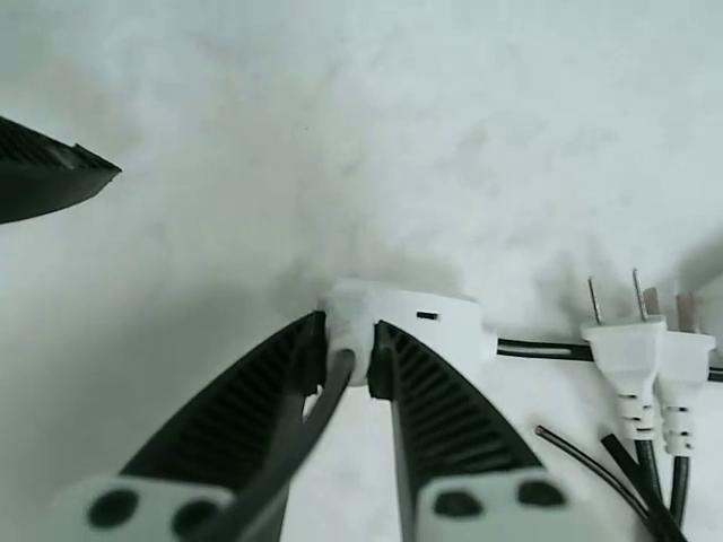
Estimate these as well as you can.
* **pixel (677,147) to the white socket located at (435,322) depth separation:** 4.2 centimeters
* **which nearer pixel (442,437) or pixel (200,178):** pixel (442,437)
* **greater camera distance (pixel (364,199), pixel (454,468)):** pixel (364,199)
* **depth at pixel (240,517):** 7.2 centimeters
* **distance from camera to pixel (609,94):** 19.1 centimeters
